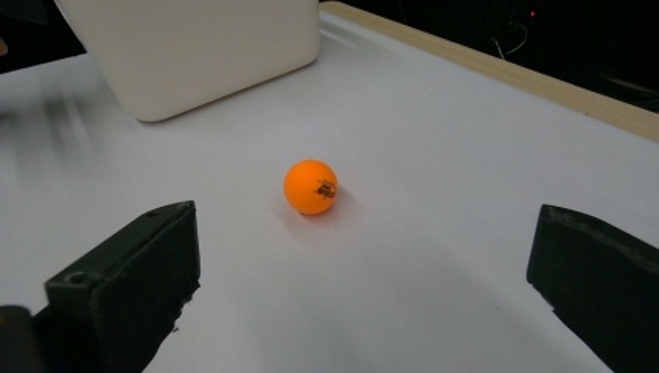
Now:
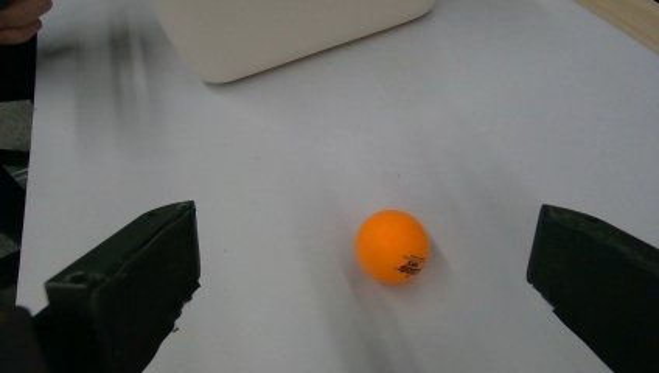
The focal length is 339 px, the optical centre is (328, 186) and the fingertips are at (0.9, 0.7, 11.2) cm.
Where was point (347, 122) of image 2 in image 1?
[265, 130]
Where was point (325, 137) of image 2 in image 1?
[250, 141]
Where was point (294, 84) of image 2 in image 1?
[219, 114]
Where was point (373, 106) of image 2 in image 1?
[284, 118]
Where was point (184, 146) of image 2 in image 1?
[128, 167]
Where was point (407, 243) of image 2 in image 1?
[319, 171]
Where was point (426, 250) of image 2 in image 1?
[335, 183]
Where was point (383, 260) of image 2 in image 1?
[303, 188]
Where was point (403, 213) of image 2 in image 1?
[314, 160]
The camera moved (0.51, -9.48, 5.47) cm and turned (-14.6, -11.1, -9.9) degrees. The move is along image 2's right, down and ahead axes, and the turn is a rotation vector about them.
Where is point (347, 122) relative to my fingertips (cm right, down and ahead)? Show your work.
In image 1: (265, 130)
Lens distortion: small
Corrected for the turn = (265, 130) rotated by (14.6, 11.1, 9.9) degrees = (348, 32)
Parallax in y = 32 - 122 = -90 px
Pixels from centre = 32 - 186 = -154 px
Depth = (focal length * move down - pixels from centre * move ahead) / parallax = (339 * (-9.48) - (-154) * 5.47) / (-90) = (-3213.72 - (-842.38)) / (-90) = -2371.34 / (-90) = 26.3 cm
Right of the camera = (x - centre x) * depth / focal length = (347 - 328) * 26.3 / 339 = 1.5 cm
Down from the camera = (y - centre y) * depth / focal length = (122 - 186) * 26.3 / 339 = -5.0 cm
Offset = (right, down, depth) - fingertips = (1.5, -5.0, 26.3) - (0.9, 0.7, 11.2) = (0.6, -5.7, 15.1) cm
Would the fingertips close on that exact spot? no
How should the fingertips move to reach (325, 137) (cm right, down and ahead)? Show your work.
In image 1: (250, 141)
Lens distortion: small
Corrected for the turn = (250, 141) rotated by (14.6, 11.1, 9.9) degrees = (331, 42)
Parallax in y = 42 - 137 = -95 px
Pixels from centre = 42 - 186 = -144 px
Depth = (focal length * move down - pixels from centre * move ahead) / parallax = (339 * (-9.48) - (-144) * 5.47) / (-95) = (-3213.72 - (-787.68)) / (-95) = -2426.04 / (-95) = 25.5 cm
Right of the camera = (x - centre x) * depth / focal length = (325 - 328) * 25.5 / 339 = -0.2 cm
Down from the camera = (y - centre y) * depth / focal length = (137 - 186) * 25.5 / 339 = -3.7 cm
Offset = (right, down, depth) - fingertips = (-0.2, -3.7, 25.5) - (0.9, 0.7, 11.2) = (-1.1, -4.4, 14.3) cm
Would the fingertips close on that exact spot? no
